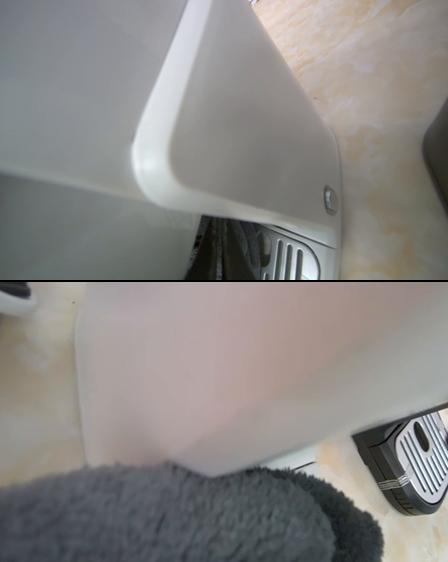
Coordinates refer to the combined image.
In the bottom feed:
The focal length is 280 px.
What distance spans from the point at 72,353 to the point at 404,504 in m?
0.26

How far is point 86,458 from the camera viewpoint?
0.14m

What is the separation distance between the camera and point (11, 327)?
139 mm

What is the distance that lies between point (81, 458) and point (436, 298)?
14.2 cm

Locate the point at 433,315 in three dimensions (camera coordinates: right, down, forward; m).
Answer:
(0.022, -0.011, 0.027)

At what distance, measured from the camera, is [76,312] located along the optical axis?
0.15m

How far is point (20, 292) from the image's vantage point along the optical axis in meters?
0.12

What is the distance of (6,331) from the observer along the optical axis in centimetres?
13.8

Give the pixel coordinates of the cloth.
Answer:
[104, 560]

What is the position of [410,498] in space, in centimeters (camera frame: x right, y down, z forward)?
(15.5, 6.0, 21.9)

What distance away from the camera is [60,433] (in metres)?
0.14

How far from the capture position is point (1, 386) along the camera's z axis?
13.3 cm

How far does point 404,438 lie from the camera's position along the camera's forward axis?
0.23 m
